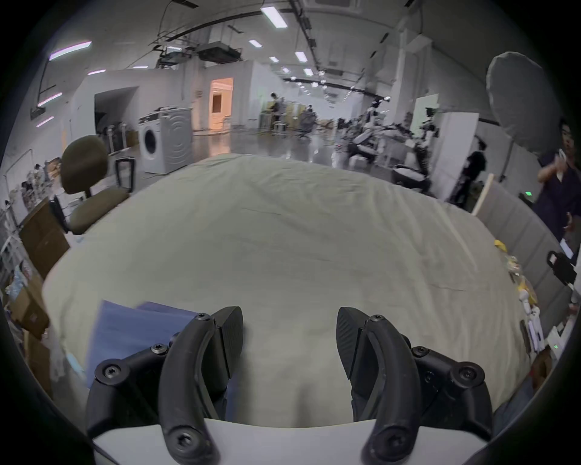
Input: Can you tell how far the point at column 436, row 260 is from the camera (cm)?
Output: It's about 39 cm away.
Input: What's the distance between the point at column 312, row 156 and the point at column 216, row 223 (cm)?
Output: roughly 349 cm
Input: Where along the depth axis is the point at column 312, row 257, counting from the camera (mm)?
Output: 356 mm.
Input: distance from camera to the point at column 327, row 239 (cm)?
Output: Approximately 41 cm.
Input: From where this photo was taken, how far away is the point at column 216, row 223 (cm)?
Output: Somewhere near 41 cm.
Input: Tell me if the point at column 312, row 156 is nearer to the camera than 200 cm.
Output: no
